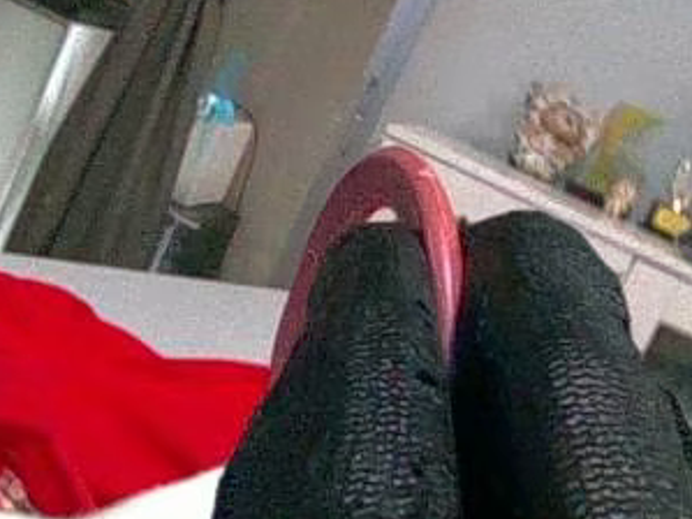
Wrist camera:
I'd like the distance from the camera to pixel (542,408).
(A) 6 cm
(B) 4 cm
A
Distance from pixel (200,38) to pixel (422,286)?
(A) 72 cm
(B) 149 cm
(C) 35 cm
B
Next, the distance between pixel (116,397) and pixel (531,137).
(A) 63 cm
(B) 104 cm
B
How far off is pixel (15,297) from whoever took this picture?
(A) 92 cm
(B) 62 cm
B
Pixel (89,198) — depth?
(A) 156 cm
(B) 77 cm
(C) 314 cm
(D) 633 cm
A
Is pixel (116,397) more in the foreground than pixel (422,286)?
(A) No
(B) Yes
A
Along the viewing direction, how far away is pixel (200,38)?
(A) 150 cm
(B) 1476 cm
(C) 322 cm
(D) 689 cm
A
